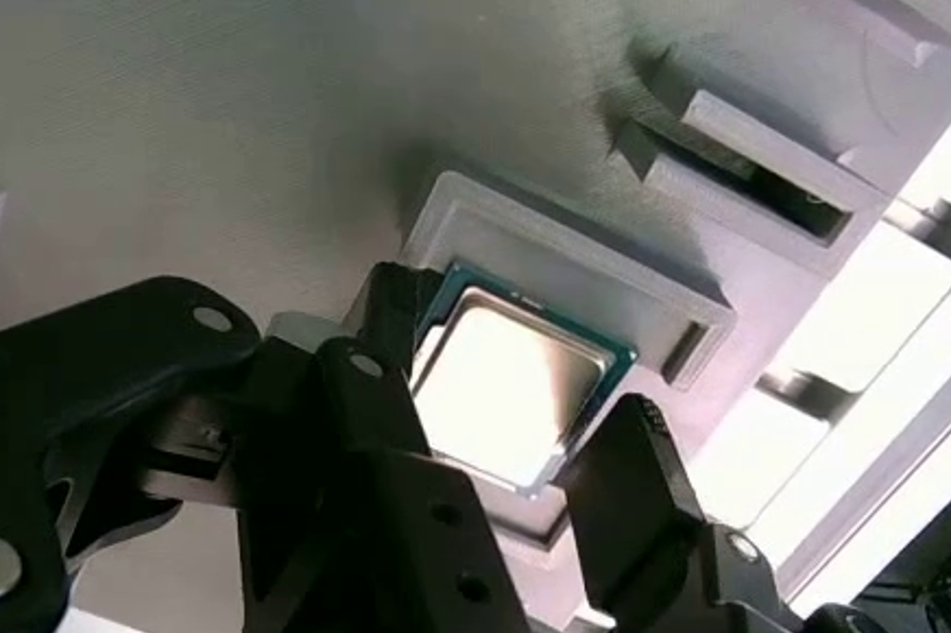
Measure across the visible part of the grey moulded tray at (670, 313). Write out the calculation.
Actual span ≈ 5.7 cm
Edges: (421, 207), (718, 343)
Span in pixels = √((718 − 421)² + (343 − 207)²) = 327 px
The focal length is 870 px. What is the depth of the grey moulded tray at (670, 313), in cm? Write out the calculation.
Depth = focal length × actual span / span in pixels = 870 × 5.7 / 327 = 15.2 cm
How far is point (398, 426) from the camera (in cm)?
10.4
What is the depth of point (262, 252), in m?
0.158
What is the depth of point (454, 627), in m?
0.074
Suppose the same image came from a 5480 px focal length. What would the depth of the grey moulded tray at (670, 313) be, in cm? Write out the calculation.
Depth = focal length × actual span / span in pixels = 5480 × 5.7 / 327 = 95.5 cm
